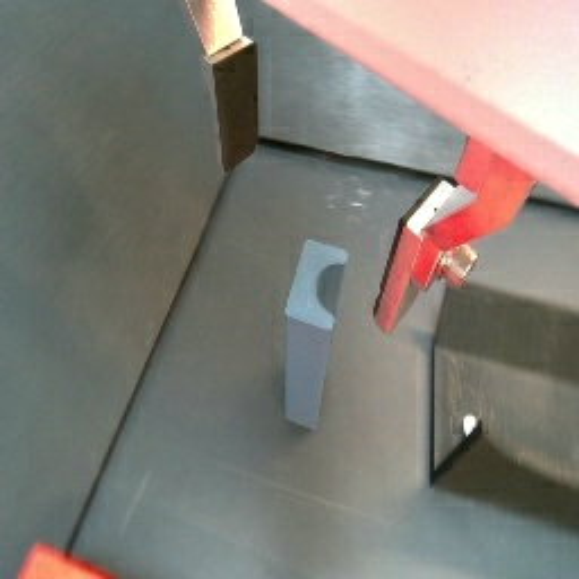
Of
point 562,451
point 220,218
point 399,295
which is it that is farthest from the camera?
point 220,218

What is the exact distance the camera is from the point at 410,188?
35.3 centimetres

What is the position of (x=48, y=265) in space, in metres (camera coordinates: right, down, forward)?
(-0.149, -0.013, 0.224)

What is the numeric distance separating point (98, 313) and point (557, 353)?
0.323 m

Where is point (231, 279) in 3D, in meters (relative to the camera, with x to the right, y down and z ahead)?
(-0.044, -0.008, 0.305)

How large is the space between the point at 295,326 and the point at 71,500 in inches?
6.37

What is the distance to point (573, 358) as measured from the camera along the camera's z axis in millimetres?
249

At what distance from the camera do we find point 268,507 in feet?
0.735

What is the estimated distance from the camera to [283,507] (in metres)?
0.224

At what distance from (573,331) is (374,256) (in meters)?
0.147

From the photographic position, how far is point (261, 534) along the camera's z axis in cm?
21.7

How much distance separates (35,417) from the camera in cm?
20.6

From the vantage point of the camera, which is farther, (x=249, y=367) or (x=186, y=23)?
(x=186, y=23)

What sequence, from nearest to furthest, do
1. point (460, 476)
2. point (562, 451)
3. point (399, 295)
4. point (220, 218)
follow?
point (399, 295) → point (460, 476) → point (562, 451) → point (220, 218)

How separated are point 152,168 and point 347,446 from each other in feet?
0.730

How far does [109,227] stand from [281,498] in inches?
7.34

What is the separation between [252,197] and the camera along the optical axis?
349 millimetres

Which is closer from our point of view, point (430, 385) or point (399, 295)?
point (399, 295)

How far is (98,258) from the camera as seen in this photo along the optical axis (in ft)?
0.810

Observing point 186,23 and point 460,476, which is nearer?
point 460,476

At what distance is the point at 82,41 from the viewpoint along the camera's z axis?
0.263 m

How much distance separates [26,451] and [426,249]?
226 millimetres

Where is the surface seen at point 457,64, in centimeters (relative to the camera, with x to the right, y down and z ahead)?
(3.2, -3.1, 6.3)
